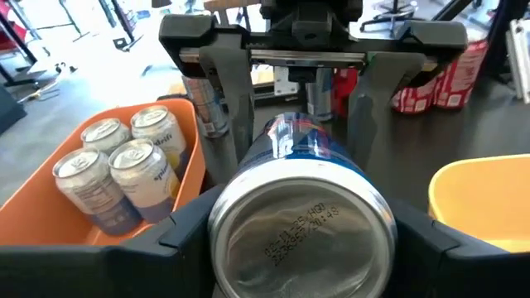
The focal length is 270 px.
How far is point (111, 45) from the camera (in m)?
4.176
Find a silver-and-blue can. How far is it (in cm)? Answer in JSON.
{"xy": [302, 223], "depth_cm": 7.4}
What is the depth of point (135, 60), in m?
3.608
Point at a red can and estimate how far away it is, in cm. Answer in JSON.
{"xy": [455, 82], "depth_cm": 45.3}
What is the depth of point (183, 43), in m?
0.158
